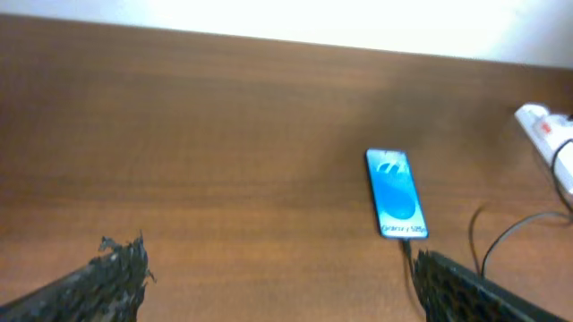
<question>Which of the point at <251, 171> and the point at <333, 87> is at the front, depth-wise? Answer in a sentence.</question>
<answer>The point at <251, 171> and the point at <333, 87> differ in depth, and the closer of them is the point at <251, 171>.</answer>
<question>What's the front-to-back distance from the point at <449, 243> to the point at <397, 37>, relative to the camera? Answer in a sentence.</question>
<answer>The depth of the point at <397, 37> minus the depth of the point at <449, 243> comes out to 24.7 centimetres.</answer>
<question>Which is the closer of the two, the point at <302, 258> or the point at <418, 195>? Answer in a sentence.</question>
<answer>Weighing the point at <302, 258> against the point at <418, 195> for camera distance, the nearer is the point at <302, 258>.</answer>
<question>How far is the point at <480, 249> from me, looking through this camera? Answer in a sentence.</question>
<answer>The point at <480, 249> is at a depth of 43.9 centimetres.</answer>
<question>Could you tell me how far apart the point at <333, 87> and the point at <418, 195> really are? Answer in a sentence.</question>
<answer>The vector from the point at <333, 87> to the point at <418, 195> has a length of 27.2 centimetres.</answer>
<question>The point at <397, 37> from the point at <480, 249>, distance? Answer in a sentence.</question>
<answer>The distance of the point at <397, 37> from the point at <480, 249> is about 49.6 centimetres.</answer>
